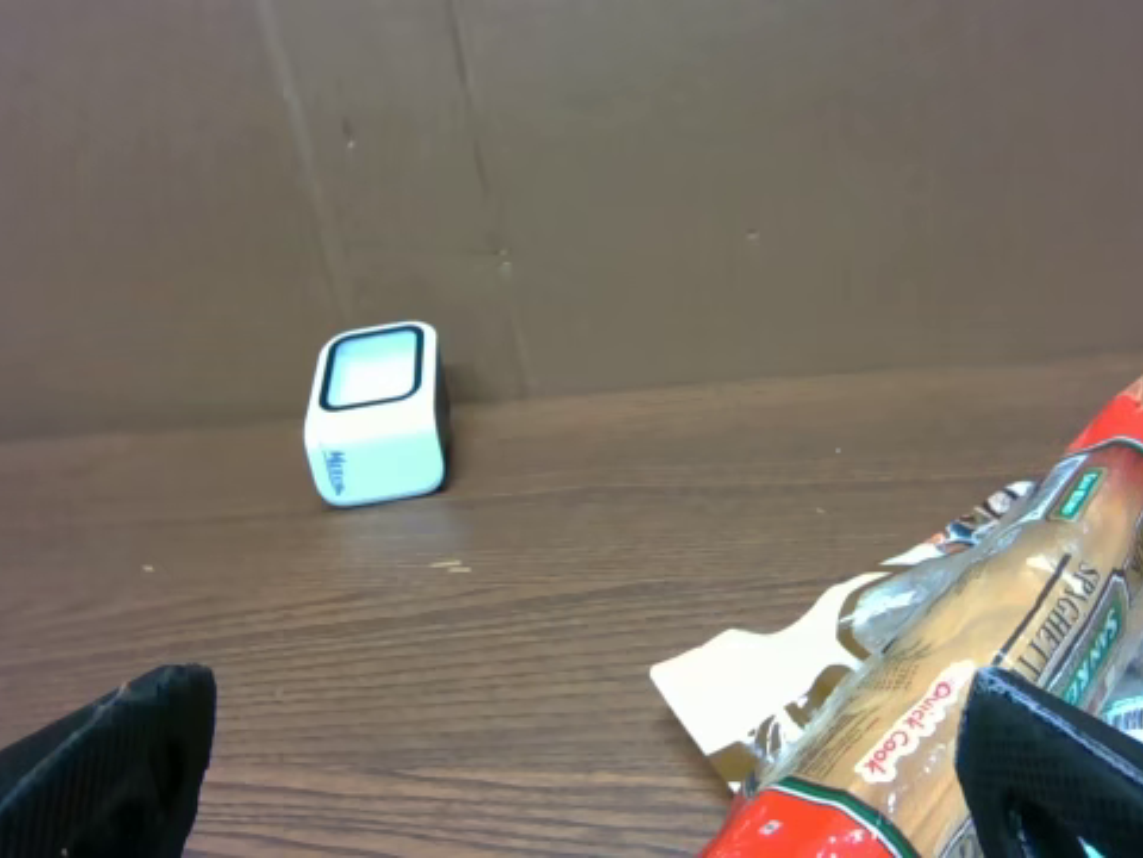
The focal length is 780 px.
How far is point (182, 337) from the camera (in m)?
0.70
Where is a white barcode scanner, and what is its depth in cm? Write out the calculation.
Location: (379, 403)
Opposite edges: (305, 426), (445, 403)
Span in pixels = √((445 - 305)² + (426 - 403)²) = 142 px
True span ≈ 9.7 cm
Distance = focal length · true span / span in pixels = 780 · 9.7 / 142 = 53.3 cm
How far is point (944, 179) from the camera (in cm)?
54.7
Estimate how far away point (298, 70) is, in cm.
58.3
